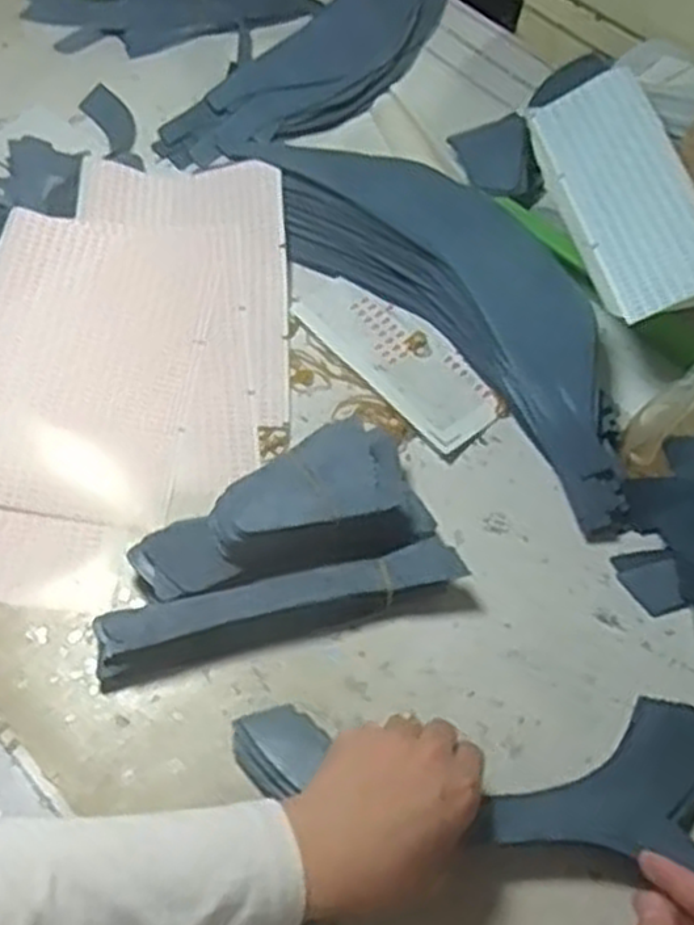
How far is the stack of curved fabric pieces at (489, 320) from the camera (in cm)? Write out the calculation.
Edge pixels: (243, 145), (624, 503)
True size ≈ 34.9 cm
Size in the image = √((624 - 243)² + (503 - 145)²) = 523 px
Focal length ≈ 960 px
Distance = focal length · true size / size in the image = 960 · 34.9 / 523 = 64.1 cm
